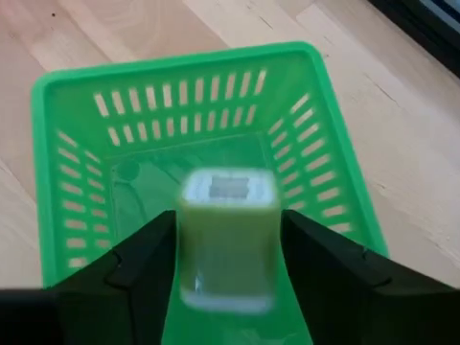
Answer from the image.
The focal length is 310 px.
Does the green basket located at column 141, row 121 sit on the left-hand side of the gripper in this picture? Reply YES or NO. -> YES
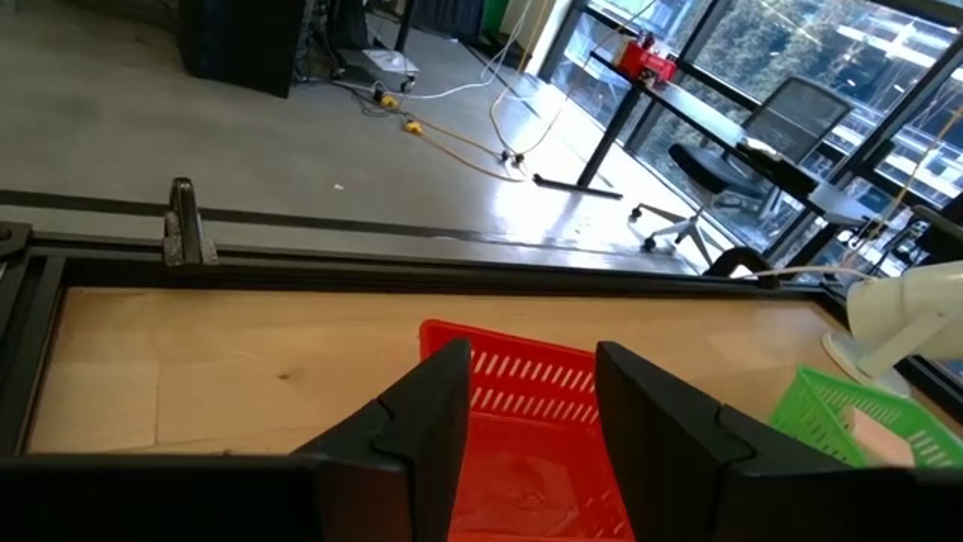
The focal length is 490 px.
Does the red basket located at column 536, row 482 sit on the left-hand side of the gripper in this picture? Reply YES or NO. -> NO
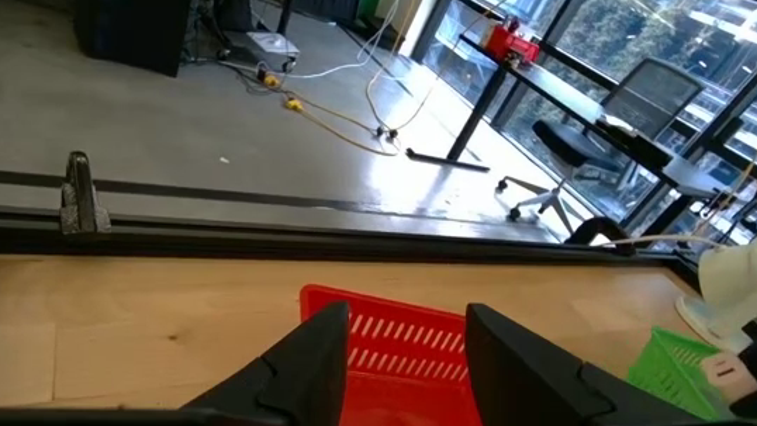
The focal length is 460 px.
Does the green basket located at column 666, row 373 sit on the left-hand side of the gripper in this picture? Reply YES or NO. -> NO
